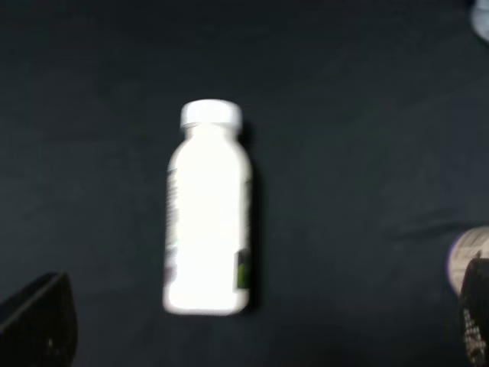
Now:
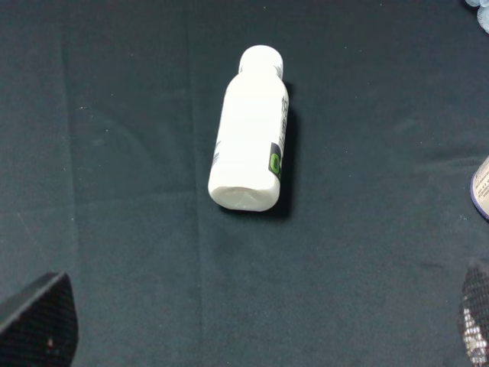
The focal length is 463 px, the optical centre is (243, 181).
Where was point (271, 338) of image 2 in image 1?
out of view
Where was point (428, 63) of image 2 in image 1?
[407, 87]
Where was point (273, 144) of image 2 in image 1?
[237, 254]
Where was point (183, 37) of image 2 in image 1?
[105, 51]
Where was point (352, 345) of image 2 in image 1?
out of view
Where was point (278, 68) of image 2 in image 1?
[235, 127]
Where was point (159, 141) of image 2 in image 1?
[93, 219]
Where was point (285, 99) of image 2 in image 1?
[246, 179]
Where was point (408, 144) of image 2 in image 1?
[380, 205]
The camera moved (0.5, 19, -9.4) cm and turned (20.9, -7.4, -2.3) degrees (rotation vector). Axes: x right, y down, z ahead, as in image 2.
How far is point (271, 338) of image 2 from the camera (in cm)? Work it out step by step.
Same point in image 1: out of view, so can't triangulate
Depth ≈ 33.9 cm
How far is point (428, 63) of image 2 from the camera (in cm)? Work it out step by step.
Same point in image 1: (407, 87)
Lens distortion: small
Without the rotation = (407, 87) rotated by (-20.9, 7.4, 2.3) degrees = (478, 266)
Shift in y = 266 − 63 = 203 px
Pixels from centre = 266 − 181 = 85 px
Depth = (focal length × move down − pixels from centre × move ahead) ÷ shift = (463 × 19 − 85 × (-9.4)) ÷ 203 = (8797 − (-799)) ÷ 203 = 9596 ÷ 203 = 47.3 cm
